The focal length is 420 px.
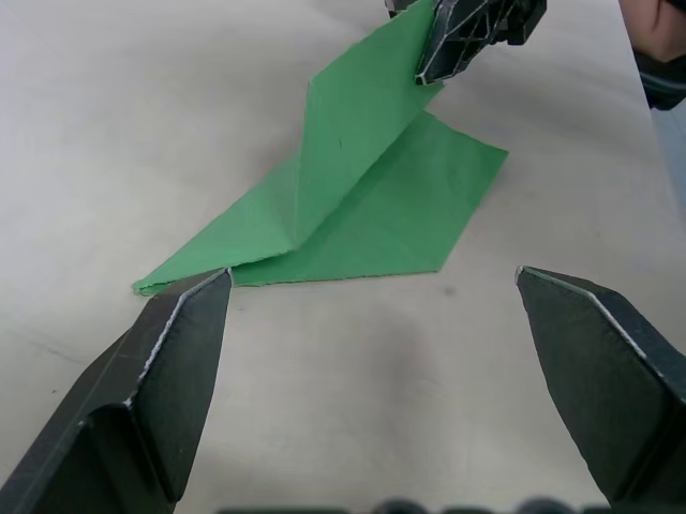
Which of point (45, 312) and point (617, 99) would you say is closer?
point (45, 312)

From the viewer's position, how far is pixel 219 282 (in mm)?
91

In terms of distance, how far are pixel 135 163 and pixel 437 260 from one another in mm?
120

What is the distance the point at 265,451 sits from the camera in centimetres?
11.2

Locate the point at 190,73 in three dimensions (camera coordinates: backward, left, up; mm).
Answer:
(-194, 70, 84)

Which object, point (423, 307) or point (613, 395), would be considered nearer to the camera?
point (613, 395)

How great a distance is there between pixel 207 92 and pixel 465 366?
0.157 m

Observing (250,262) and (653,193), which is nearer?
(250,262)

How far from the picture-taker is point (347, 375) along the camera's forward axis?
0.128 meters

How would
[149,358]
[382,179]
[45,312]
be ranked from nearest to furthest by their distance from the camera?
[149,358], [45,312], [382,179]

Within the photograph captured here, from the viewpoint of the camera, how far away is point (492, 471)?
119mm

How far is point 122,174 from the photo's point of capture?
15.5cm

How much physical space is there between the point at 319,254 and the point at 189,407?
0.082 metres

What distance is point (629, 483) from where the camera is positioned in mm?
64

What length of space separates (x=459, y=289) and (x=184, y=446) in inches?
4.38

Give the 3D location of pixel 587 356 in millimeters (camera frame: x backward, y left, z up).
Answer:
(-74, -43, -18)

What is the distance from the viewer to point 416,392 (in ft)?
0.423

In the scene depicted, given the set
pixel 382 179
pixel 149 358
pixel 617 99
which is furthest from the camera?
pixel 617 99

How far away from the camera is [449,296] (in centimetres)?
15.3

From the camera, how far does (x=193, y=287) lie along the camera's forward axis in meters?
0.079

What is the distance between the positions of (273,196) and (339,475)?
0.096m

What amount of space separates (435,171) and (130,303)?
0.131 m

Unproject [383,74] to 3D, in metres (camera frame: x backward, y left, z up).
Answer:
(-0.153, -0.015, 0.066)
